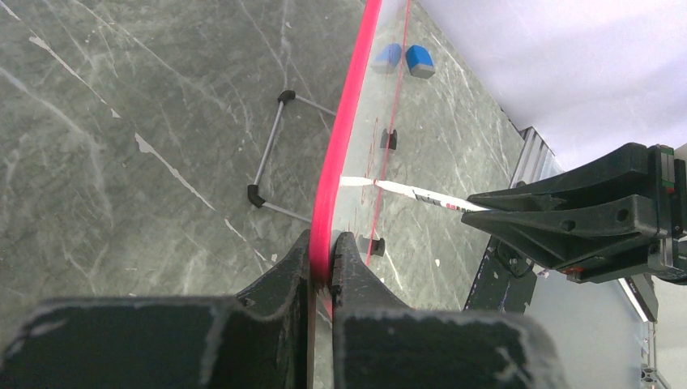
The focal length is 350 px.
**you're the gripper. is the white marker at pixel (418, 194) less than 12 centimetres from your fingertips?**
no

